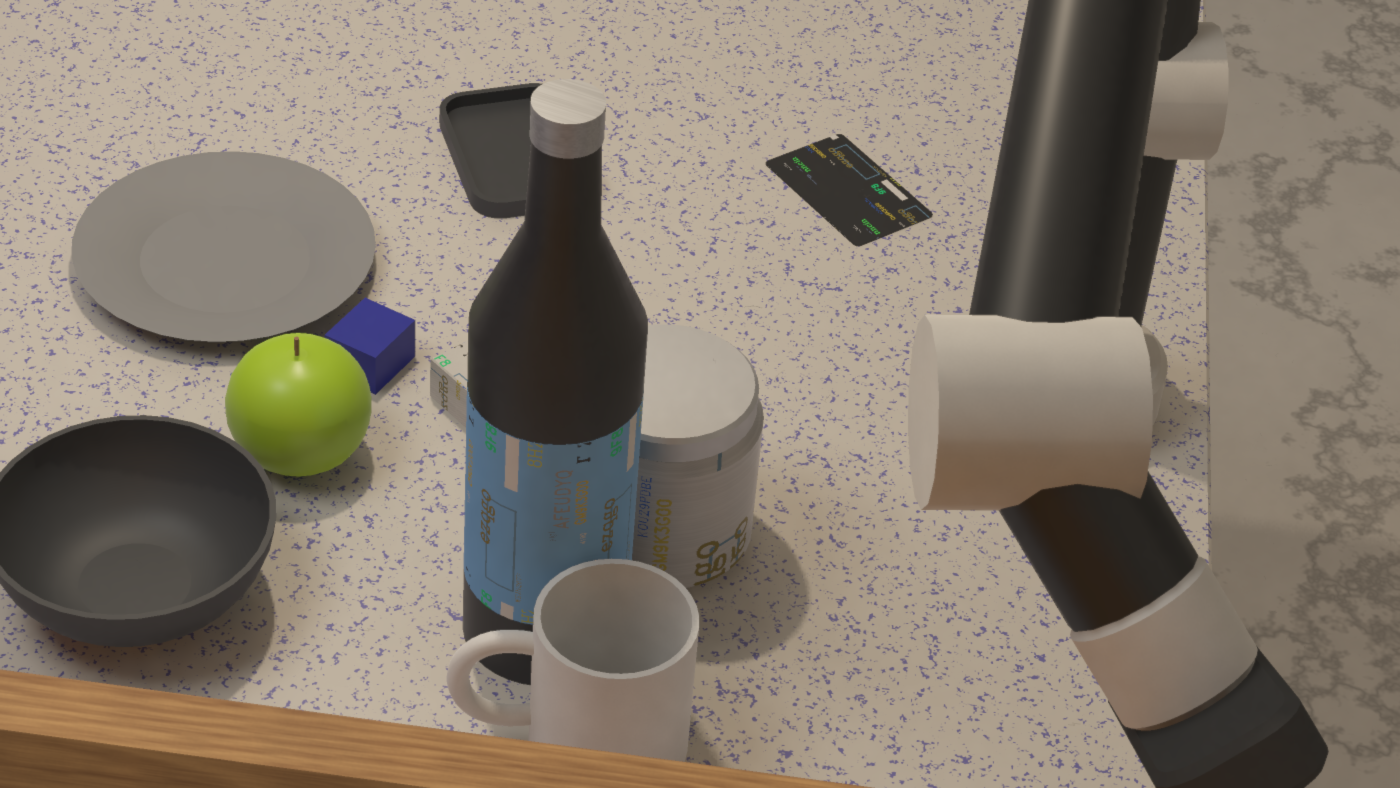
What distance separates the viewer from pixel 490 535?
51.73 inches

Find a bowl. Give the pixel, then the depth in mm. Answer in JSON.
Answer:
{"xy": [132, 528], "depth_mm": 1415}

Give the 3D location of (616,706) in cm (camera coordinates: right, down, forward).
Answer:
(-3.5, 13.2, 127.4)

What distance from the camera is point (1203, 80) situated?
4.510 ft

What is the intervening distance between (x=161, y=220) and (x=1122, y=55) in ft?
2.269

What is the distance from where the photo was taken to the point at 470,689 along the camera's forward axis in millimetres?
1309

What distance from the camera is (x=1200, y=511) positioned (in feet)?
4.855

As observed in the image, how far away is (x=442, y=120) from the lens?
1.660 m

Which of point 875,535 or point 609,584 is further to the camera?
point 875,535

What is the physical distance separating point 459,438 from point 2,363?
234 millimetres

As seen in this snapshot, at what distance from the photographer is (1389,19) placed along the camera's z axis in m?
3.002

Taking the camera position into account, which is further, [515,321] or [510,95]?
[510,95]

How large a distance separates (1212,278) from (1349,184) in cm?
20.9

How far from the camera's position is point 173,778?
773mm

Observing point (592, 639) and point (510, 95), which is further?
point (510, 95)

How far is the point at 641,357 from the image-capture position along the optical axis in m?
1.266

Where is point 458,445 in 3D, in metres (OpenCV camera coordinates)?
(-0.119, 0.025, 1.480)

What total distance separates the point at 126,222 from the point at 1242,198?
1438 mm

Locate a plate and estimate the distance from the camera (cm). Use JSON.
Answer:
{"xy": [223, 246], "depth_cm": 157.6}
